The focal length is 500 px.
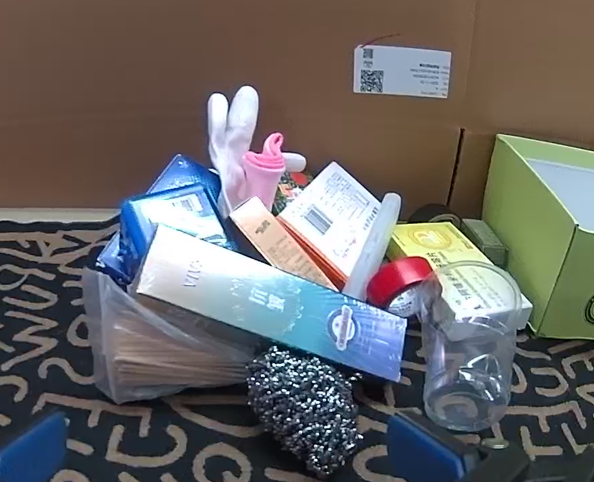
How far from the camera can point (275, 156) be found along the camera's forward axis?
334 millimetres

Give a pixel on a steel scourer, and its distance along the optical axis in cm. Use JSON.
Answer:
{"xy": [304, 417], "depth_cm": 21.3}

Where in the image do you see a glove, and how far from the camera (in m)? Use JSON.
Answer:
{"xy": [232, 137], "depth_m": 0.350}

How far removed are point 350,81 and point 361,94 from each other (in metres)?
0.014

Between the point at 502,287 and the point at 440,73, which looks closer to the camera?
the point at 502,287

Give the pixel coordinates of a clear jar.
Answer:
(469, 360)

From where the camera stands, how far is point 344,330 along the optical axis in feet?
0.833

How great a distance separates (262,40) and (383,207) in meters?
0.156

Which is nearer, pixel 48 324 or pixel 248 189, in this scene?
pixel 48 324

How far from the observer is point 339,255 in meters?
0.340

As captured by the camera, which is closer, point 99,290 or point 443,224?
point 99,290

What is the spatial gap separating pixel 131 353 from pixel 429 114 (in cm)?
30.5

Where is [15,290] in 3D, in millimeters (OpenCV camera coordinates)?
(-198, 32, 312)

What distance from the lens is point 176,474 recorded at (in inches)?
8.19

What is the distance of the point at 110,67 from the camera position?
1.203ft

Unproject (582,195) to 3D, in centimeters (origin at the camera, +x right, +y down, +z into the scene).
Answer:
(27.4, -4.9, 42.0)

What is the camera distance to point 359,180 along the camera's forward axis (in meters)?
0.430

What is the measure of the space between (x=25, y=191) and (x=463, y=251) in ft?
1.264

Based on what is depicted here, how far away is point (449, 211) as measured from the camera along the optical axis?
0.418 meters

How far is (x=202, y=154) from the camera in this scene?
411 mm
